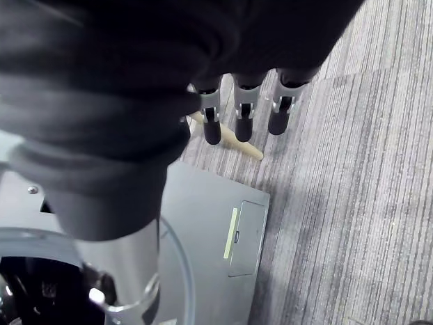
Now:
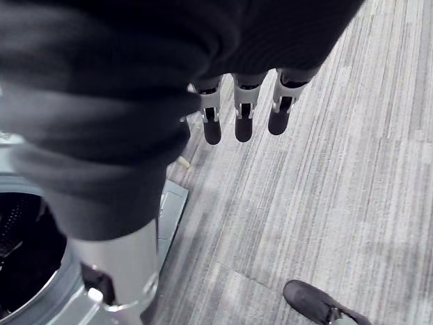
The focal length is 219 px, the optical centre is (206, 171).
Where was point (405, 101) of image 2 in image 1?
out of view
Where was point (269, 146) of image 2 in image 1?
[417, 100]
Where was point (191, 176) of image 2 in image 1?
[269, 171]
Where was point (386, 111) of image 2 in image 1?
out of view
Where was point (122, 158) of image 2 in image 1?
on the gripper
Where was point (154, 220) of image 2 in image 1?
on the gripper
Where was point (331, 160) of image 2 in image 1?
out of view
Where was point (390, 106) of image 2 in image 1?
out of view
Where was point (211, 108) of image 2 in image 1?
on the gripper
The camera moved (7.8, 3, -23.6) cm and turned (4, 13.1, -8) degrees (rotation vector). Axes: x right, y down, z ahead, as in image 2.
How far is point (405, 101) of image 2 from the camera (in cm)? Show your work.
Match in image 1: out of view, so can't triangulate
Estimated depth ≈ 55.4 cm
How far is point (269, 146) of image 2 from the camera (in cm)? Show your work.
Match in image 1: (417, 100)
Lens distortion: small
Without the rotation = (417, 100) rotated by (-4, -13.1, 8) degrees = (340, 148)
Shift in x = 340 - 269 = 71 px
Pixels from centre = 340 - 206 = 134 px
Depth = (focal length × move right - pixels from centre × move ahead) / shift = (219 × 7.8 - 134 × (-23.6)) / 71 = (1708.2 - (-3162.4)) / 71 = 4870.6 / 71 = 68.6 cm
